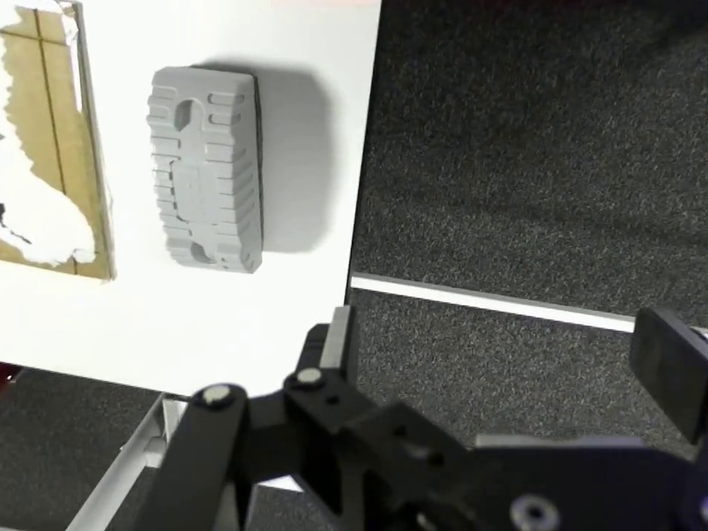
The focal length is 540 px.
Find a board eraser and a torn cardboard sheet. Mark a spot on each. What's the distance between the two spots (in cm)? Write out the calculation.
Board eraser: at (201, 102), depth ≈ 30.5 cm
Torn cardboard sheet: at (37, 222), depth ≈ 41.0 cm
Offset in the image plane ≈ 17.5 cm
Depth offset = 41.0 − 30.5 = 10.5 cm
Total distance = √(offset in the image plane² + depth offset²) = √(17.5² + 10.5²) = 20.4 cm
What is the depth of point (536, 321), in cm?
130.1
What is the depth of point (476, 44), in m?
1.03
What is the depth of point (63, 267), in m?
0.43
